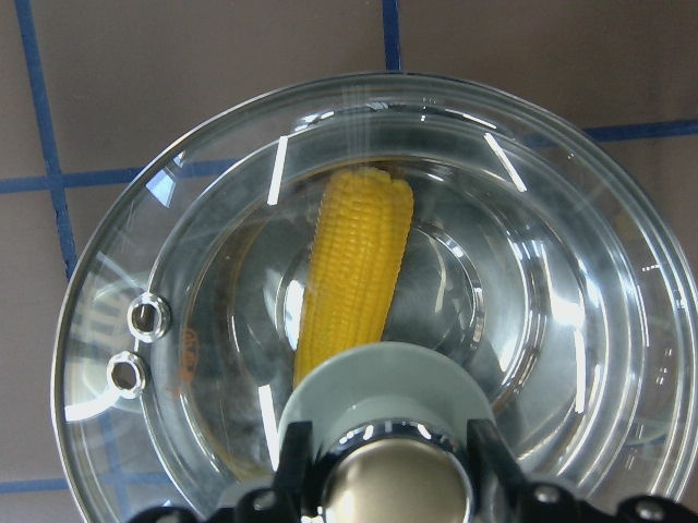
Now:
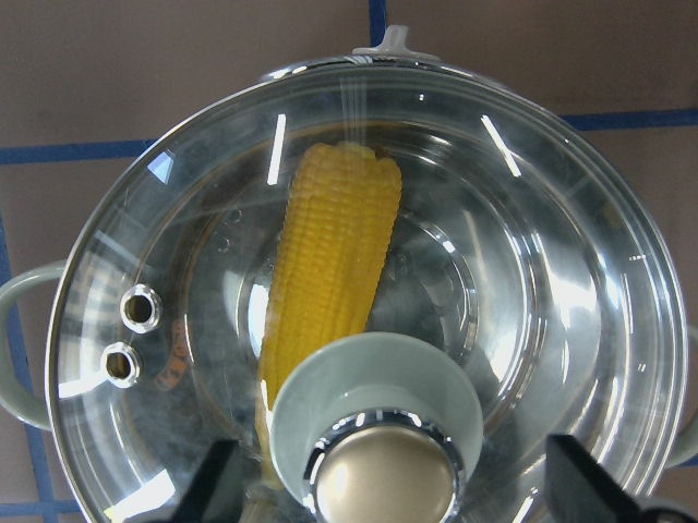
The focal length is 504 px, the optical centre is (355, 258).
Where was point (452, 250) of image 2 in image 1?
[460, 254]
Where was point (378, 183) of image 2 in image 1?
[393, 203]
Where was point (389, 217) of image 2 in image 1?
[404, 230]
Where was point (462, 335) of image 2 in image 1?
[472, 328]
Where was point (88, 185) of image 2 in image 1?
hidden
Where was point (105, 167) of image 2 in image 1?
hidden
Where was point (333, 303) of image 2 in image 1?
[357, 303]
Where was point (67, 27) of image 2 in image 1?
[124, 68]
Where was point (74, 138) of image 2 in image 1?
[132, 163]
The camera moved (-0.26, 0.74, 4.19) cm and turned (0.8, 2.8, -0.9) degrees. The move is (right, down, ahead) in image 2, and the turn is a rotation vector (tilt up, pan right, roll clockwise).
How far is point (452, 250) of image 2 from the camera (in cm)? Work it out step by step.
Match in image 1: (460, 254)
Lens distortion: small
Corrected for the turn = (460, 254) rotated by (-0.8, -2.8, 0.9) degrees = (435, 262)
Disparity in x = 435 - 452 = -17 px
Pixels from centre = 435 - 355 = 80 px
Depth = (focal length * move right - pixels from centre * move ahead) / disparity = (504 * (-0.26) - 80 * 4.19) / (-17) = (-131.04 - 335.2) / (-17) = -466.24 / (-17) = 27.4 cm
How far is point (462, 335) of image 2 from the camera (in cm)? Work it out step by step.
Match in image 1: (472, 328)
Lens distortion: small
Corrected for the turn = (472, 328) rotated by (-0.8, -2.8, 0.9) degrees = (445, 336)
Disparity in x = 445 - 462 = -17 px
Pixels from centre = 445 - 355 = 90 px
Depth = (focal length * move right - pixels from centre * move ahead) / disparity = (504 * (-0.26) - 90 * 4.19) / (-17) = (-131.04 - 377.1) / (-17) = -508.14 / (-17) = 29.9 cm
